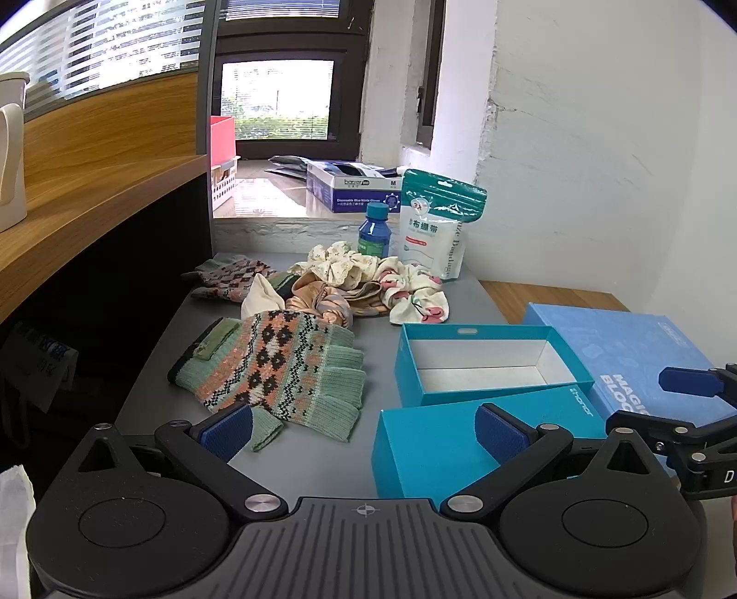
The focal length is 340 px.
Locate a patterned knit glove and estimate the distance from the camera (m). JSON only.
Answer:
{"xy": [276, 364], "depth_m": 0.270}

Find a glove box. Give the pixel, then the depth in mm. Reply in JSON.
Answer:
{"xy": [350, 186], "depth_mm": 534}

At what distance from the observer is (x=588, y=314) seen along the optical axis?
0.402 metres

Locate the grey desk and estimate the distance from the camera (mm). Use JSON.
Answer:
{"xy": [313, 460], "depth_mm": 225}

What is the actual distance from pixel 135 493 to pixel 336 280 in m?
0.352

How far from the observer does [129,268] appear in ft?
1.514

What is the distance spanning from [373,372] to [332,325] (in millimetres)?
57

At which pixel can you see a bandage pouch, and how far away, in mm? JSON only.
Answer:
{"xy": [433, 230], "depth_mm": 446}

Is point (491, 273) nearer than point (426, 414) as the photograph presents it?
No

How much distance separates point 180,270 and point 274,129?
1.006 meters

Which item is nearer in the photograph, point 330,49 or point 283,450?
point 283,450

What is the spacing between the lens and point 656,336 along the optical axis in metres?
0.378

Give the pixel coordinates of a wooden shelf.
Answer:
(92, 184)

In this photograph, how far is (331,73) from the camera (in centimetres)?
108.9

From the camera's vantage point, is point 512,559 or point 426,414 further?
point 426,414

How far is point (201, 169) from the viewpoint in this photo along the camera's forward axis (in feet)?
1.263

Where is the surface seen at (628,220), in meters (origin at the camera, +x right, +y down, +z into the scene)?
(0.547, -0.209, 0.543)

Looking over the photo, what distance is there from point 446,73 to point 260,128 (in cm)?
87.7

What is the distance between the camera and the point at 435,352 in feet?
0.995

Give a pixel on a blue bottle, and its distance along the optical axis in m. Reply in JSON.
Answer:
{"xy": [373, 230], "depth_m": 0.436}

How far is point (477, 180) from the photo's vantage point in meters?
0.504

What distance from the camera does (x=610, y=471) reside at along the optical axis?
61 mm

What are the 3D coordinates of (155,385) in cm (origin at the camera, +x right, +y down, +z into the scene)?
(-18.7, 5.8, 26.3)
